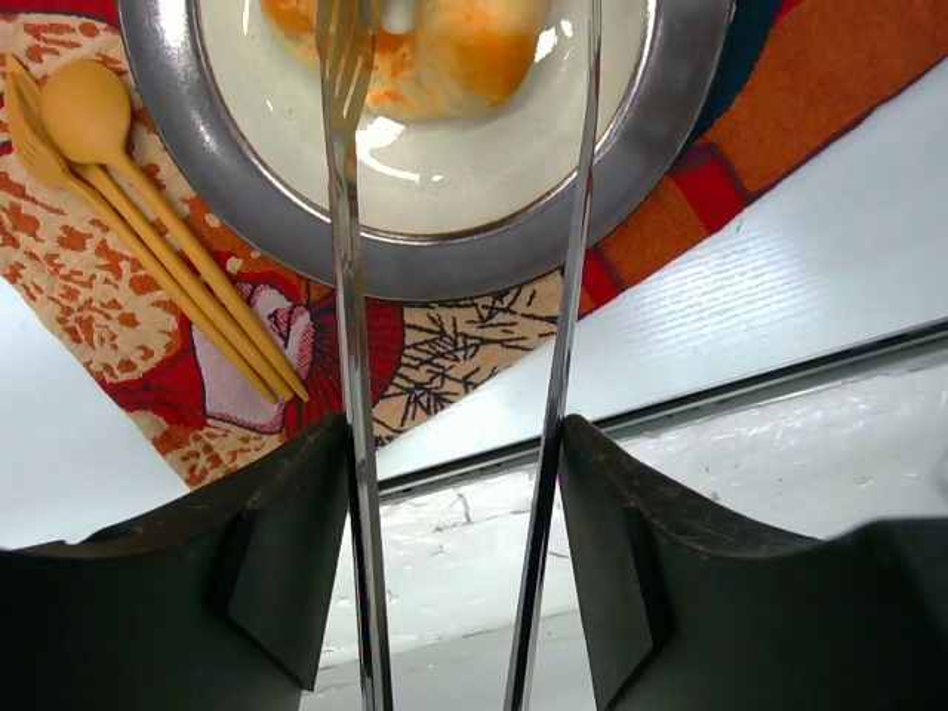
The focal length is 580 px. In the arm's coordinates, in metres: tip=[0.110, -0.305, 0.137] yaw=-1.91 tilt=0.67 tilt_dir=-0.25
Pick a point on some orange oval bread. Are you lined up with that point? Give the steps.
Orange oval bread: at (462, 59)
Going straight down, the gripper lands at: (482, 341)
Offset right in the image ≈ -0.004 m
Offset up in the image ≈ 0.108 m
Image right, in the arm's axes = (cos(yaw), sin(yaw)) = (cos(-1.91), sin(-1.91)) = (-0.333, -0.943)
Image up, in the arm's axes = (-sin(yaw), cos(yaw)) = (0.943, -0.333)
Move = offset right × image right + offset up × image up = -0.004 × (-0.333, -0.943) + 0.108 × (0.943, -0.333) = (0.103, -0.032) m
Target = tip + move = (0.110, -0.305) + (0.103, -0.032) = (0.213, -0.337) m
Length of the move = √(0.103² + (-0.032)²) = 0.108 m
Lined up (within 0.02 m)? 0.108 ≥ 0.02, so no
